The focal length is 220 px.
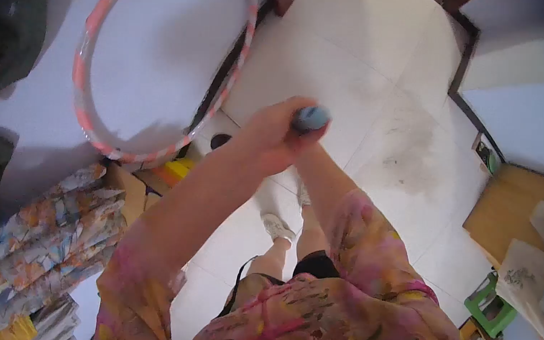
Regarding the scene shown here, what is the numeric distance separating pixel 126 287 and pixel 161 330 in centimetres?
5.8

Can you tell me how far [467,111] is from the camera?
0.890 m

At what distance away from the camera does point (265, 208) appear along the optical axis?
116.1 cm

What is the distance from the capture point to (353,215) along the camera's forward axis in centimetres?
27.3

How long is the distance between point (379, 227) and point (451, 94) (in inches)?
48.73

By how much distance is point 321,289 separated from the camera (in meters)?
0.226

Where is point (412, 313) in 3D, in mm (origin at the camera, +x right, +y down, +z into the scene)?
(117, 114, 124)

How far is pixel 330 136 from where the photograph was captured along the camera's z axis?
3.459 ft

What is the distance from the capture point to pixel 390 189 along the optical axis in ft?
3.484

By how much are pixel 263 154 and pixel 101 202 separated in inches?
21.23

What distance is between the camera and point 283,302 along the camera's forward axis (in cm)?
22.8

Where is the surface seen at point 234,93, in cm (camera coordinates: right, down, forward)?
(-18.6, -39.0, 106.1)

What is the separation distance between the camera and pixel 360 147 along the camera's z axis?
3.428 ft

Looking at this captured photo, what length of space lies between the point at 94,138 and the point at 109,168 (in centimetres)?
12.3

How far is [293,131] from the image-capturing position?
0.242m

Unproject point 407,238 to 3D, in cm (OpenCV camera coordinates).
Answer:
(82.3, 39.3, 110.4)
